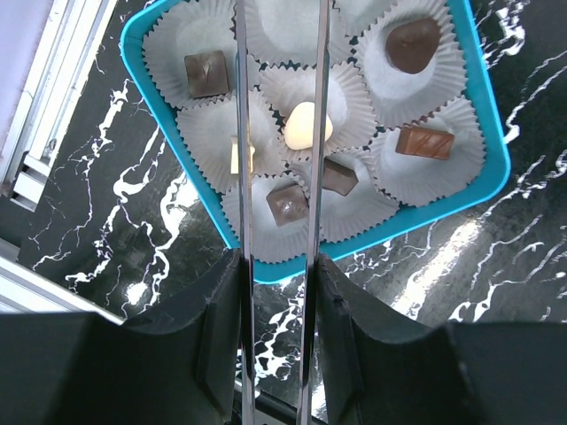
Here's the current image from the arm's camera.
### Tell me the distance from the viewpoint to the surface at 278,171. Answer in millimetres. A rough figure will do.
242

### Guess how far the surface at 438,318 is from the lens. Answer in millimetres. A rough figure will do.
312

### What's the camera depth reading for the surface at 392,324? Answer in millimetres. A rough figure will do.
73

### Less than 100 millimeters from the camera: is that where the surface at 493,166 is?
No

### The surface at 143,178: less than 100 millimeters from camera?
No

